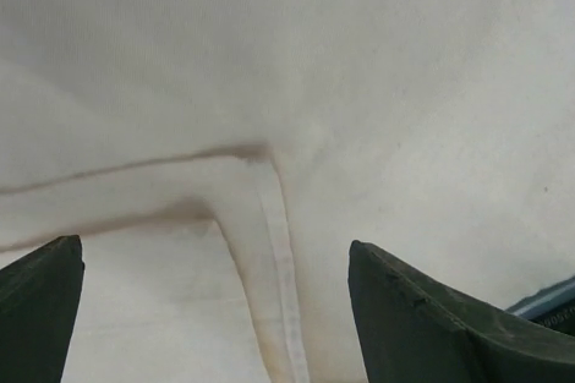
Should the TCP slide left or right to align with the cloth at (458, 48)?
right
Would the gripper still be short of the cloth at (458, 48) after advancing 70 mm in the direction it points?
no
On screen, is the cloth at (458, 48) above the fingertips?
yes
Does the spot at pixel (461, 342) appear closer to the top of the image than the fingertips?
no
